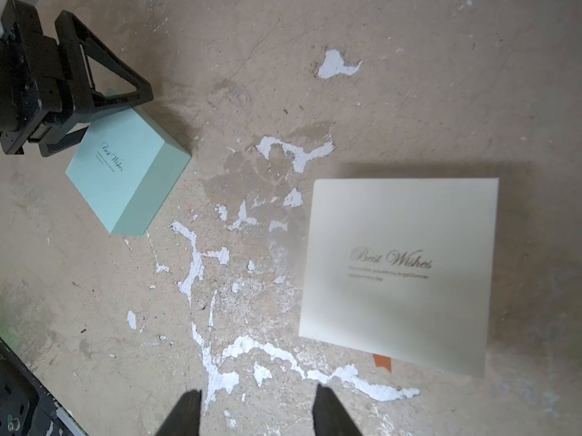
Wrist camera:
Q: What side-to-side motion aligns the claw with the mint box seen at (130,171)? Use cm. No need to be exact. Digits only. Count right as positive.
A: -11
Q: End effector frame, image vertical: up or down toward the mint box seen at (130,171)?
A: up
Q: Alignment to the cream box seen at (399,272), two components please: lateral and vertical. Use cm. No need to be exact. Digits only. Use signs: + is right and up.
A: [+8, +1]
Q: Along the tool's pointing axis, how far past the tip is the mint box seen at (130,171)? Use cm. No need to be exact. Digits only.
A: 19
